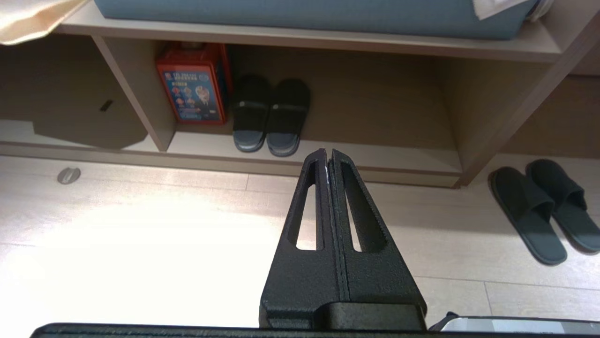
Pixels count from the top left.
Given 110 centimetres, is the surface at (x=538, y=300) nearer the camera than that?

yes

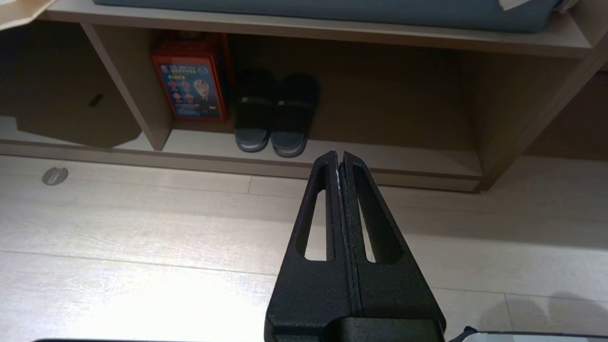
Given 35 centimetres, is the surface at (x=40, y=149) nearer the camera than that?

no

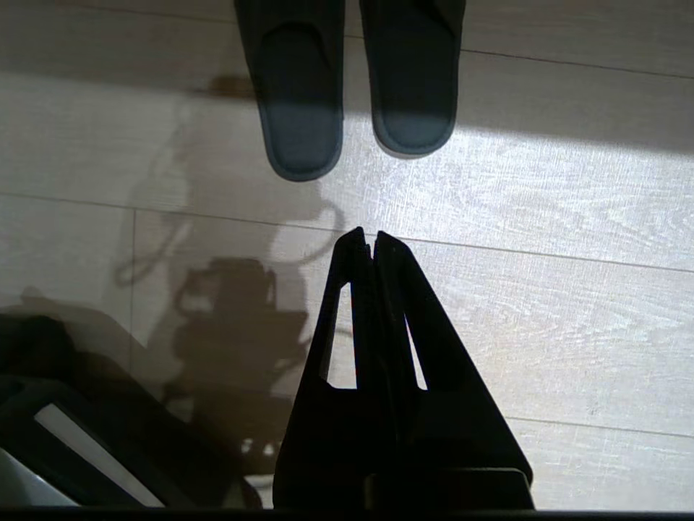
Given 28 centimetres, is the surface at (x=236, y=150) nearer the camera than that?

no

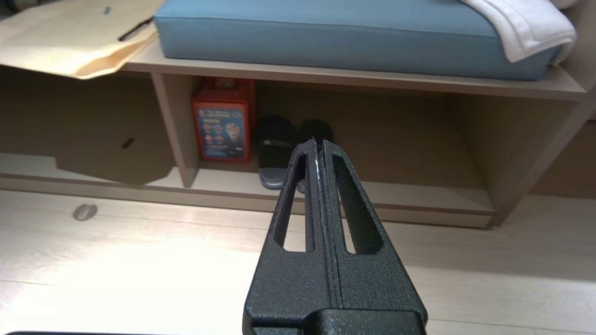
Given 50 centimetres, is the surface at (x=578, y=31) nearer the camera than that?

no

